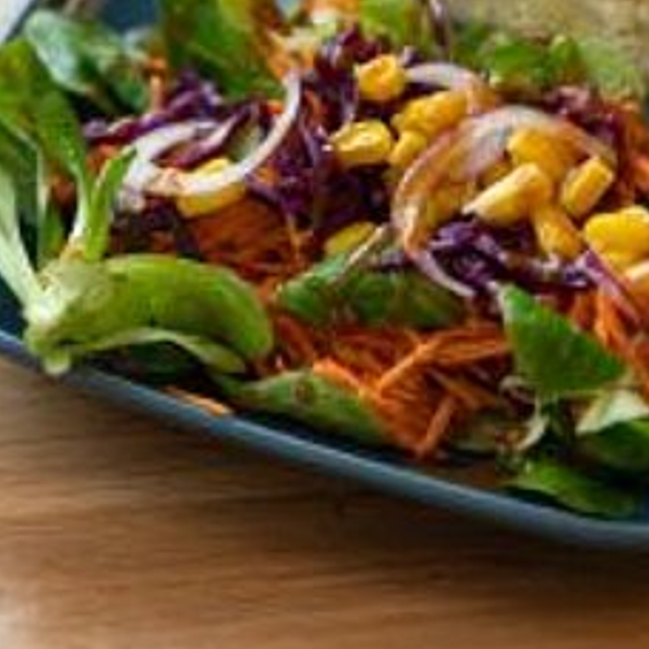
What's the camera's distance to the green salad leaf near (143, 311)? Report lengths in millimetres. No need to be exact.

992

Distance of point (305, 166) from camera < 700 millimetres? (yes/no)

no

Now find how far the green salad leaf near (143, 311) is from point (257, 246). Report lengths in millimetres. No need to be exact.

32

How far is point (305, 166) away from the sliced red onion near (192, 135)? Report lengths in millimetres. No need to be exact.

25

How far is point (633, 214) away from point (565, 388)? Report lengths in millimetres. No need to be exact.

44

